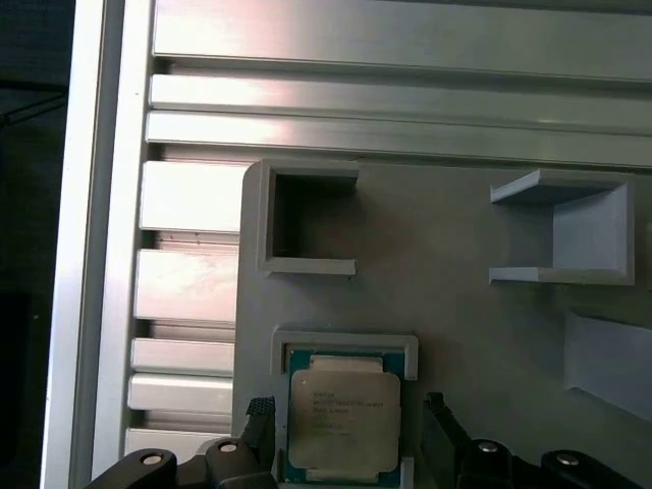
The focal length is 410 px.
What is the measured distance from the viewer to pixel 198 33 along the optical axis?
0.184 meters

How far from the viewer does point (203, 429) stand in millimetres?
179

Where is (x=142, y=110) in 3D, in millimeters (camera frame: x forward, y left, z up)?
(183, 83, 63)

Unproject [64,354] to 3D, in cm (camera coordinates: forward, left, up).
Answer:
(17.9, 11.6, -4.7)

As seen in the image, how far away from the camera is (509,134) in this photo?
18.2cm

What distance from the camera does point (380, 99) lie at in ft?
0.603

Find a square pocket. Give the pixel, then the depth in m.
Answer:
(306,223), 0.173 m

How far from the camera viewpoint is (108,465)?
17.7 centimetres

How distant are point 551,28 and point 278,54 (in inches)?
4.96

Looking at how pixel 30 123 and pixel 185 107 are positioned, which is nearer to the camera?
pixel 185 107

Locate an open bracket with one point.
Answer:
(571, 229)

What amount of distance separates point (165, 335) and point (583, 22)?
23.9 centimetres

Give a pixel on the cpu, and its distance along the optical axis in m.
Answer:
(341, 424), 0.156 m

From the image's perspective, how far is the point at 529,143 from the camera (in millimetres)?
182

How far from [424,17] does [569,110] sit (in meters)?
0.079

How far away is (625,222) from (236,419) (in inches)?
6.46

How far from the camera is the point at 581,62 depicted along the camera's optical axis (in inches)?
7.21

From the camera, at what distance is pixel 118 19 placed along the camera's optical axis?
0.186 meters

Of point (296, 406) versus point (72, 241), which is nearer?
point (296, 406)

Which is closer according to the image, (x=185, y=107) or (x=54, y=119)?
(x=185, y=107)
